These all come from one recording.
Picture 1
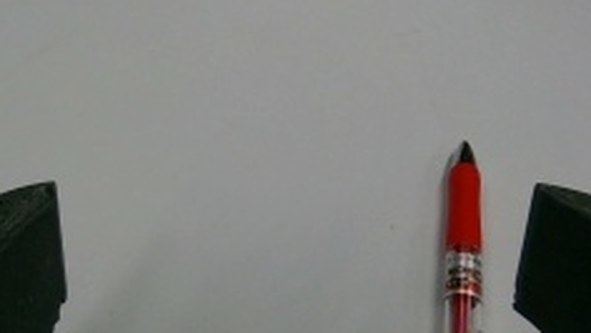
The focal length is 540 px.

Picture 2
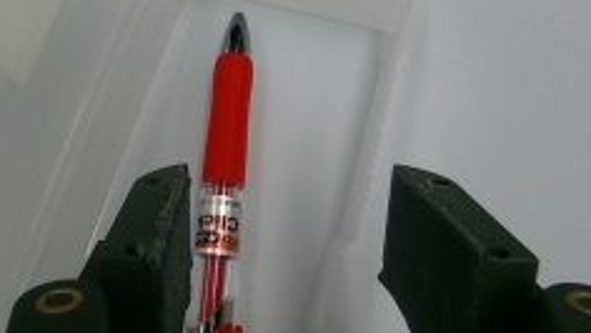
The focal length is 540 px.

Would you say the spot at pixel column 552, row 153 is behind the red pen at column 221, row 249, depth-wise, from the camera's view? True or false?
true
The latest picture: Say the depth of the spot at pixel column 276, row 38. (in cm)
17
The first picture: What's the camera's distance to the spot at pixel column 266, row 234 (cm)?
20
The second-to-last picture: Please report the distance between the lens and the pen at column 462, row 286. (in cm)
18
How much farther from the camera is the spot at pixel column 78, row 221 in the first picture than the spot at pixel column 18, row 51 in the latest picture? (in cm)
7
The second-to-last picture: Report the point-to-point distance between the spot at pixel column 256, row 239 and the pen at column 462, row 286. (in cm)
7
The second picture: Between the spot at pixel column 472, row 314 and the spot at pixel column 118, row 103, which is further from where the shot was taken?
spot at pixel column 118, row 103
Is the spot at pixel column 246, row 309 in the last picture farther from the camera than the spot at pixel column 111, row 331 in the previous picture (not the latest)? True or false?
false
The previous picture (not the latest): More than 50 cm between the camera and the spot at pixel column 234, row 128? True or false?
false
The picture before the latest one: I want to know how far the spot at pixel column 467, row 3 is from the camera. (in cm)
31
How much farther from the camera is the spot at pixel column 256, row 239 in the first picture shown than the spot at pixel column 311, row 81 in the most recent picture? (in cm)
3
